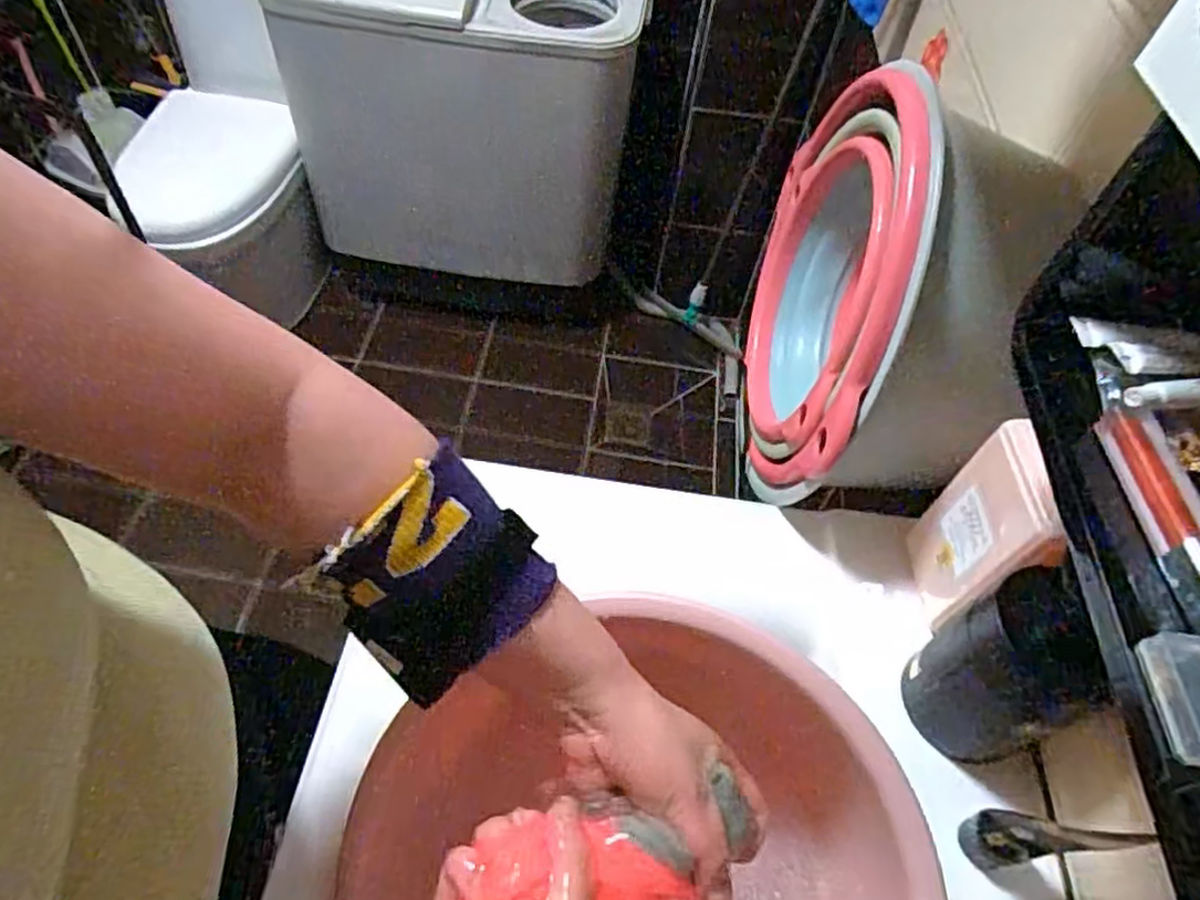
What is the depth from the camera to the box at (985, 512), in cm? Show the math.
Edges: (1027, 420), (933, 632)
Actual span across the line of sight: about 16.2 cm
Apparent span = sqrt((1027 - 933)^2 + (632 - 420)^2) = 232 px
Focal length: about 730 px
Depth = focal length * actual span / apparent span = 730 * 16.2 / 232 = 51.0 cm
